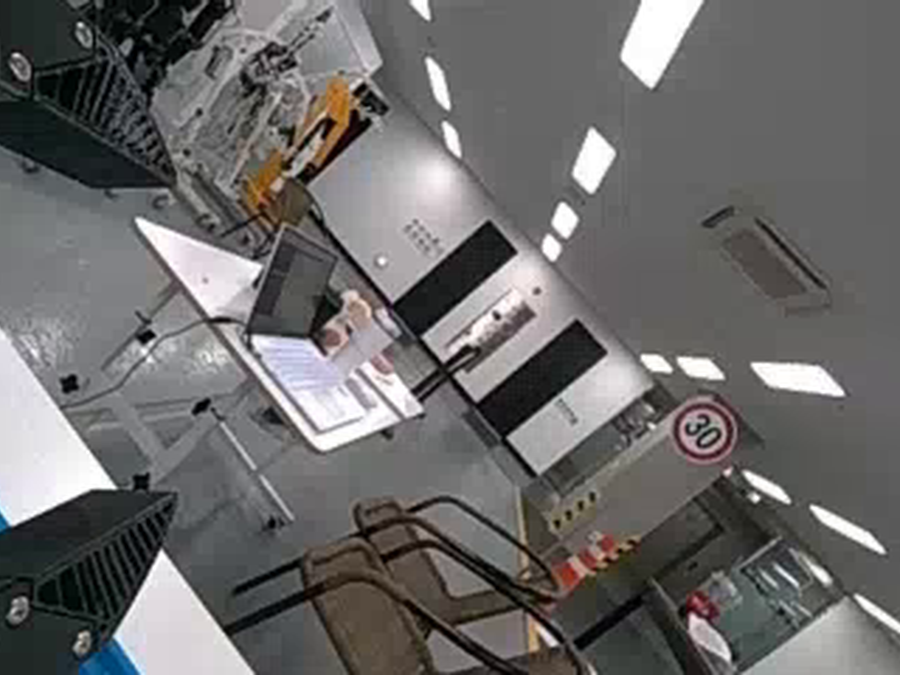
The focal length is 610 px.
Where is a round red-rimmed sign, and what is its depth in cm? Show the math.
Location: (704, 423)
Edges: (673, 433), (735, 433)
Size in the image = 735 - 673 = 62 px
Actual size ≈ 44.8 cm
Distance from the camera = focal length * actual size / size in the image = 610 * 44.8 / 62 = 440.8 cm
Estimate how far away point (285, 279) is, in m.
1.265
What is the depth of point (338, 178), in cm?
840.3
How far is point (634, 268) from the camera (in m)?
6.349
